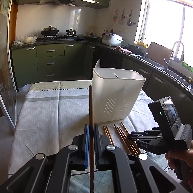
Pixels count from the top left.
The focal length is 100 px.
> How much distance separates the camera from the white holder at (116, 99)? I need it in millimetres. No need to be exact. Don't use digits.
two hundred seventy-four millimetres
> How much distance separates the camera from the spot at (95, 109)? I need it in millimetres. No need to be exact. Don't use digits.
two hundred seventy-six millimetres
> The spot at (172, 64) or the spot at (42, 45): which one is farther away from the camera?
the spot at (42, 45)
> Compared with the spot at (108, 145), is the spot at (12, 91) closer to the camera? (Y/N)
N
